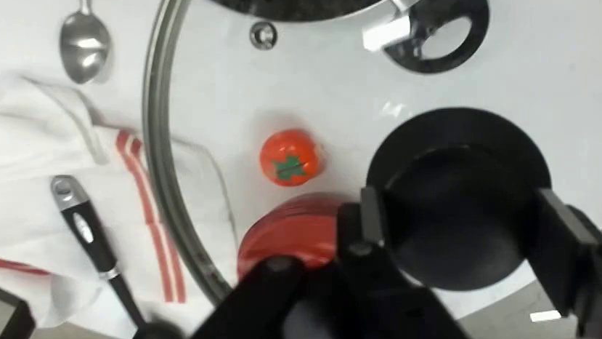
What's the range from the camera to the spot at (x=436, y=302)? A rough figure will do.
99 mm
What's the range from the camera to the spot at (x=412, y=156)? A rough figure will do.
160 mm
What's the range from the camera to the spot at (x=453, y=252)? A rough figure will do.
155 mm
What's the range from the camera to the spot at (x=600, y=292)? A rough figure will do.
100 mm
